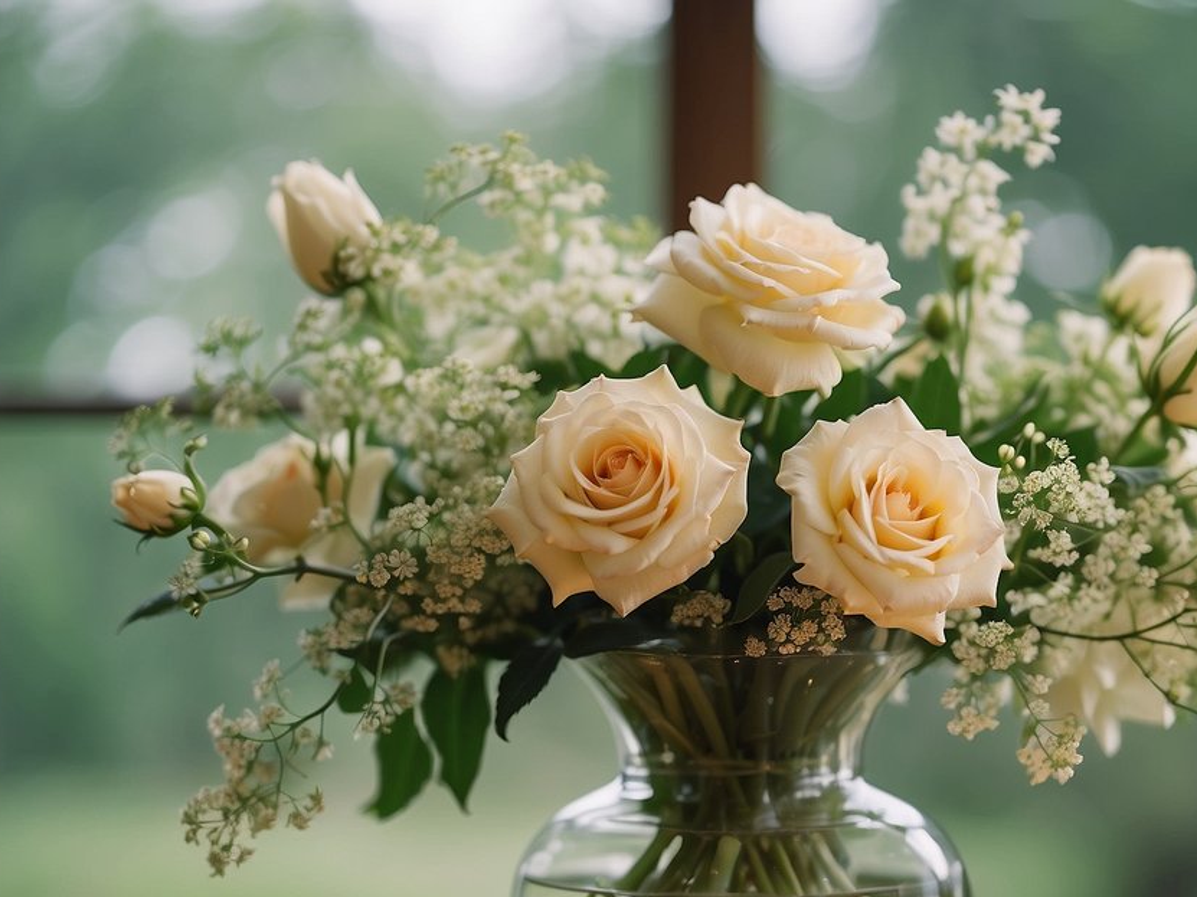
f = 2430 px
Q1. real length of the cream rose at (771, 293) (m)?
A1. 0.100 meters

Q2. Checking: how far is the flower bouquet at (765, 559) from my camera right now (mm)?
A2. 952 millimeters

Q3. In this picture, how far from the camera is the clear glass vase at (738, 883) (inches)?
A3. 39.3 inches

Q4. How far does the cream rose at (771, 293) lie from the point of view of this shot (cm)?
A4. 92.6 centimeters

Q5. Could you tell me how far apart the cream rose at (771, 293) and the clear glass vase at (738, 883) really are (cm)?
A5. 24.5 centimeters

